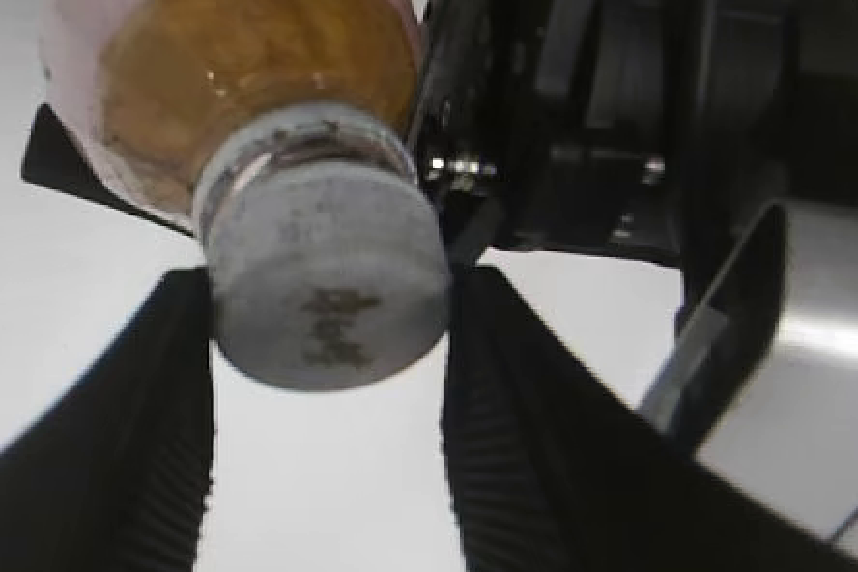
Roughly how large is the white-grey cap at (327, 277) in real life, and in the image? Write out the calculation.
Actual size ≈ 3.5 cm
Endpoints: (297, 109), (347, 386)
Size in pixels = √((347 - 297)² + (386 - 109)²) = 281 px
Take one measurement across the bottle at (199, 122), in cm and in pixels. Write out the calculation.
Actual size ≈ 5.3 cm
Endpoints: (75, 137), (412, 97)
Size in pixels = √((412 - 75)² + (137 - 97)²) = 339 px
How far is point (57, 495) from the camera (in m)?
0.073
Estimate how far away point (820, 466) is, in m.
0.124
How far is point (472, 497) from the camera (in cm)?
10.7
